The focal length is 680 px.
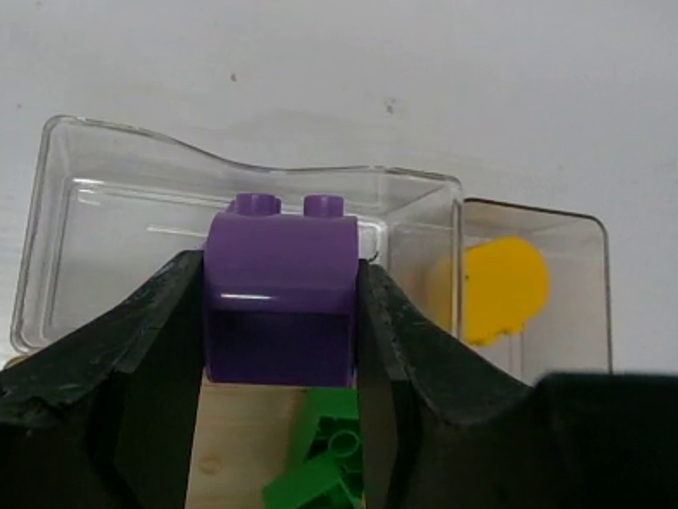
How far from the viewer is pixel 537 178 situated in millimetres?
367

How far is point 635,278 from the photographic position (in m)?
0.381

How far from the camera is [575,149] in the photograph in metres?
0.380

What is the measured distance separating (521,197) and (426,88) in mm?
76

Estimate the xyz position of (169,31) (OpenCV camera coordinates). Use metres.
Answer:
(-0.079, -0.104, 0.306)

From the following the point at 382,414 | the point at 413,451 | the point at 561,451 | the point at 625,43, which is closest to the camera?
the point at 561,451

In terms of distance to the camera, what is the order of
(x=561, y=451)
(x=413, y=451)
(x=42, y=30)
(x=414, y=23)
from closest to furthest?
(x=561, y=451), (x=413, y=451), (x=42, y=30), (x=414, y=23)

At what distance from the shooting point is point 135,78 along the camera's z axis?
11.70 inches

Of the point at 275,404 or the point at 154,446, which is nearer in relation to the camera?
the point at 154,446

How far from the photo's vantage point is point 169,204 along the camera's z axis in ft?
0.965

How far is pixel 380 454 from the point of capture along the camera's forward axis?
9.7cm

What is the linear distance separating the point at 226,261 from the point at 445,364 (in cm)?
6.2

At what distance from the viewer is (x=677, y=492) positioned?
32mm

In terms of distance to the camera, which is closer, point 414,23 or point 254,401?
point 254,401

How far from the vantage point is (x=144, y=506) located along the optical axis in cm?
9.3

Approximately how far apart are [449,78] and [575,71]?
3.34 inches

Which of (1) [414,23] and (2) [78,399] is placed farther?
(1) [414,23]

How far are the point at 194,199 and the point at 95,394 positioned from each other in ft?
0.757

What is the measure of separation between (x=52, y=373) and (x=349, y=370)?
74 mm

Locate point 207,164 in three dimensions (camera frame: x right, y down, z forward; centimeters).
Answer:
(-5.9, -4.1, 30.2)

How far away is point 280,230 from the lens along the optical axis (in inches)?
5.58

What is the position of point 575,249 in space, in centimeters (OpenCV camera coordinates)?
(10.5, -0.3, 30.8)

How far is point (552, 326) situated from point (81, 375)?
279 millimetres
